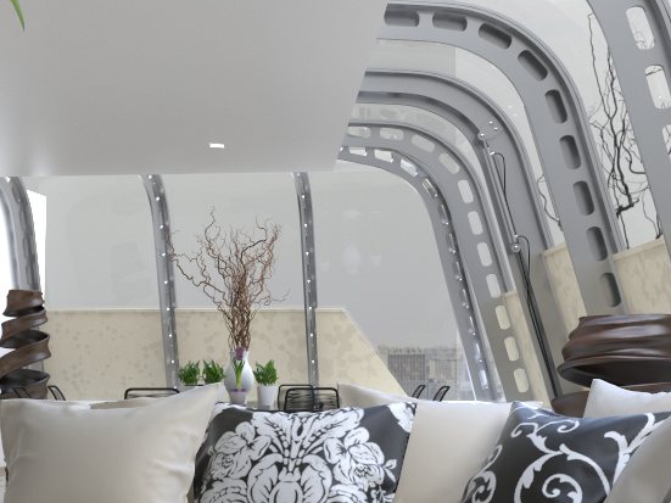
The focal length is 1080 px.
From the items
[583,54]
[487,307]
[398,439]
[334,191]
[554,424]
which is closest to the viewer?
[554,424]

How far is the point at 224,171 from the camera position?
33.8 ft

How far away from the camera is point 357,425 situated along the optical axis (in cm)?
276

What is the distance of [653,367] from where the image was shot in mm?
4507

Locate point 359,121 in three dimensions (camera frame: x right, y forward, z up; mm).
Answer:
(223, 9680, 1149)

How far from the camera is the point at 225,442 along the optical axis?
2779mm

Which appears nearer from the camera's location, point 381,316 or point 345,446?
point 345,446

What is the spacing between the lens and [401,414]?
9.33 ft

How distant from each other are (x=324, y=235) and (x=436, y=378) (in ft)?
6.40

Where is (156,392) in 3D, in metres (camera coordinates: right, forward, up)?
(-1.97, 12.13, -1.57)

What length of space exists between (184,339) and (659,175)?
25.3ft

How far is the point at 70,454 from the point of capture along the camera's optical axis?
2673mm

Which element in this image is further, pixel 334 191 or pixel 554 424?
pixel 334 191

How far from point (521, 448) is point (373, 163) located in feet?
26.6

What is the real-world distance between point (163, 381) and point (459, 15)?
21.8ft

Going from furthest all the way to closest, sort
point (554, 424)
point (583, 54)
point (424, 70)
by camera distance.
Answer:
point (424, 70), point (583, 54), point (554, 424)

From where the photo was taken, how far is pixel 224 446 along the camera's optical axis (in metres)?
2.77

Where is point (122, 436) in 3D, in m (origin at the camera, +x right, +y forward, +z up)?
(-0.52, 2.69, -0.46)

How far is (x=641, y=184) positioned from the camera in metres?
5.97

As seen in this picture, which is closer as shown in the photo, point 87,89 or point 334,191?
point 87,89

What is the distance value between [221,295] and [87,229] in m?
1.60

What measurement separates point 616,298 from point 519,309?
2.56 meters

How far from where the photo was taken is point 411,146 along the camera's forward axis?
31.9ft
